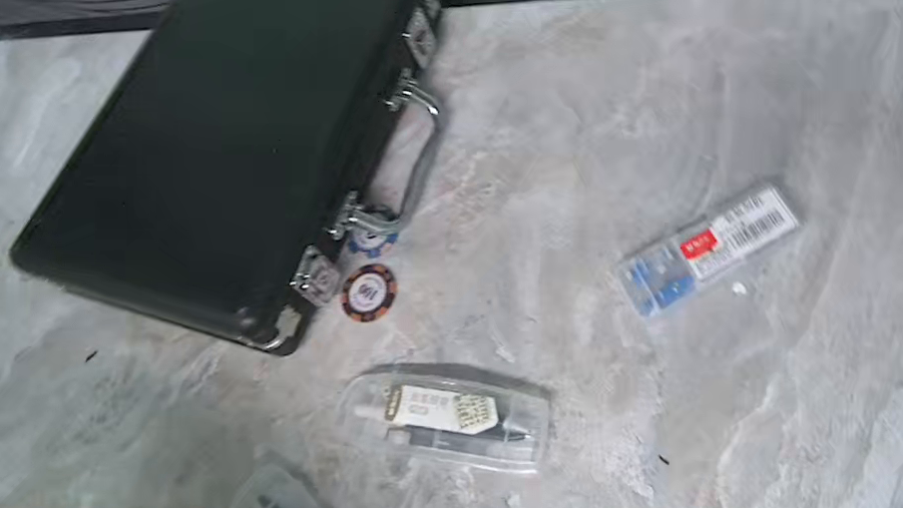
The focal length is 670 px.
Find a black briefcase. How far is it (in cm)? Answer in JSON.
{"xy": [198, 213], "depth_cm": 45.5}
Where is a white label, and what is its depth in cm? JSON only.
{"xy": [756, 221], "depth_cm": 46.3}
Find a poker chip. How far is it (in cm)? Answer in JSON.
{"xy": [371, 282], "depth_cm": 48.8}
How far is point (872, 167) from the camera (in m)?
0.485
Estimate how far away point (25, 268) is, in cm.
45.7
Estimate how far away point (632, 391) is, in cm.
43.3
